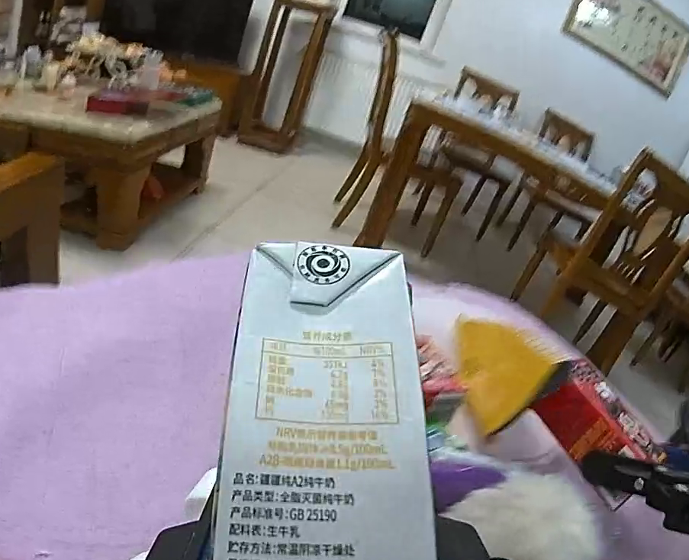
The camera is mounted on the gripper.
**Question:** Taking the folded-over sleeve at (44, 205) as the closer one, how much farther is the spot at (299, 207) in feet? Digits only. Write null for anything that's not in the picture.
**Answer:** null

**Question:** Would you say the silver carton at (329, 533) sits under 0.1 ft away from the camera? Write null for anything that's not in the picture.
**Answer:** no

